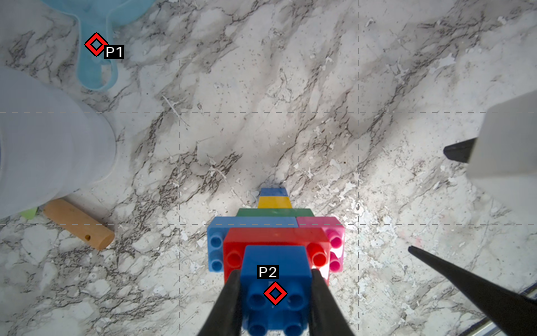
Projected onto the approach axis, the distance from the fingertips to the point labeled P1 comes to 16.8 cm.
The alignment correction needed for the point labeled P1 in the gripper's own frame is 18.1 cm to the left and 11.0 cm up.
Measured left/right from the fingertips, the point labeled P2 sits 0.2 cm to the right.
